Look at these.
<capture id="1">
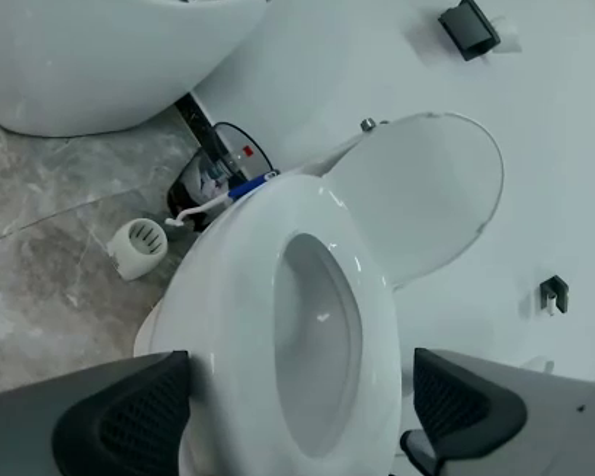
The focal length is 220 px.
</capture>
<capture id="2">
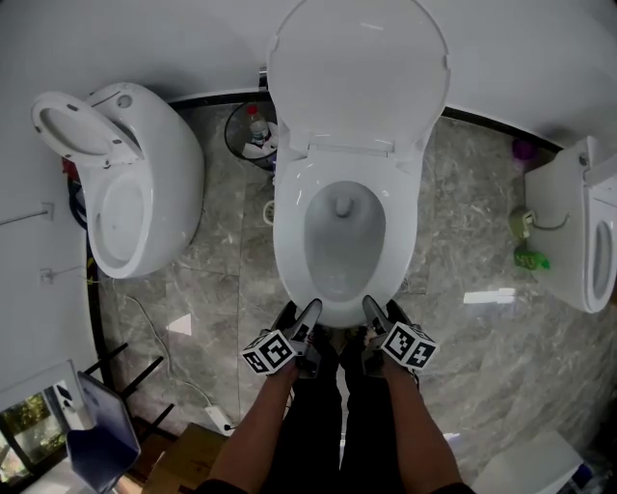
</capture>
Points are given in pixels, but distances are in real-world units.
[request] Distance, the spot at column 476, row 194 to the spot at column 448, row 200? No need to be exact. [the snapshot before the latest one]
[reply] 79 millimetres
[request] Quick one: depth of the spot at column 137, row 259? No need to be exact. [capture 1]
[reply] 375 millimetres
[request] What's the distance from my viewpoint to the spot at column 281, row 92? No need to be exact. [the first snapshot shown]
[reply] 699 millimetres
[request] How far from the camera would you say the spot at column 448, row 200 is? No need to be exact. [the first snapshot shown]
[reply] 428 millimetres
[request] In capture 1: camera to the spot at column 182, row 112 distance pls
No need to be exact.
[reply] 816 millimetres
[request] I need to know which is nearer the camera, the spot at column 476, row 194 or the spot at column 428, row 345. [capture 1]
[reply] The spot at column 476, row 194
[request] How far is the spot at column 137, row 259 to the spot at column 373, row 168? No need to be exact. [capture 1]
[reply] 506 millimetres
